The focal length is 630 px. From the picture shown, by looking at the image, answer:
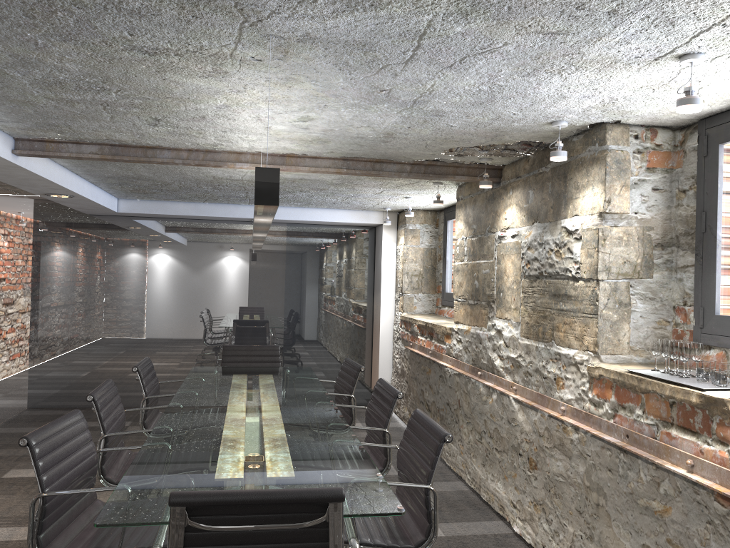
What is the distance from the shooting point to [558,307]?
319 cm

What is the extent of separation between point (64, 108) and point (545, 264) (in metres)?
2.44

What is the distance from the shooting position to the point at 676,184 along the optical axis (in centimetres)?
287

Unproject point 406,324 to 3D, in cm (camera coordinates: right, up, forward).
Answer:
(41, -49, 620)

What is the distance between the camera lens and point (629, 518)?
2556 mm

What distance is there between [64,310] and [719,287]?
606 centimetres

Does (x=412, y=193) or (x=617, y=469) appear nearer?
(x=617, y=469)

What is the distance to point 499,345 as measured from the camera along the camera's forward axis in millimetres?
3904

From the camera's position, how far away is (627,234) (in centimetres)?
284

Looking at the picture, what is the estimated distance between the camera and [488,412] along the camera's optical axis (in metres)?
4.05

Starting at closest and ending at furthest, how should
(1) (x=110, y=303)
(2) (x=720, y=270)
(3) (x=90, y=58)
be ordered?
(3) (x=90, y=58) < (2) (x=720, y=270) < (1) (x=110, y=303)

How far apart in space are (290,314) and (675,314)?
466 cm

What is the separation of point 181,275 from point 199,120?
4020 millimetres

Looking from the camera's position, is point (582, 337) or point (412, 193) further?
point (412, 193)

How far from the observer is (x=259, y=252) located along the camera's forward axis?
6916 mm

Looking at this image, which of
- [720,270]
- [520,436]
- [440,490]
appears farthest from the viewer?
[440,490]

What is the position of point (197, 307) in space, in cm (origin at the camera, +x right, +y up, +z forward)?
(-180, -36, 680)

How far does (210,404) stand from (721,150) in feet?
9.07

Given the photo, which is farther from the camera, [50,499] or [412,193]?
[412,193]

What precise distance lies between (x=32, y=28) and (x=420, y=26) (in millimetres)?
1172

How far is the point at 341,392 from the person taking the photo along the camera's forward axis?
442 cm

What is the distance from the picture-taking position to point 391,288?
6758 millimetres

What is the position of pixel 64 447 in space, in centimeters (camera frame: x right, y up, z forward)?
(-115, -67, 242)
